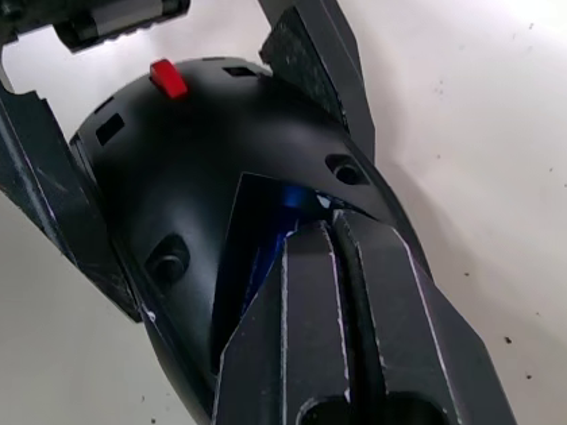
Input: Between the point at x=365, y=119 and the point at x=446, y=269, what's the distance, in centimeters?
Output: Just about 4.0 cm.
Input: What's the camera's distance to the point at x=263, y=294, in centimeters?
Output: The depth is 7.2 cm.
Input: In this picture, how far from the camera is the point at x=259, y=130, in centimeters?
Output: Depth: 11.4 cm.
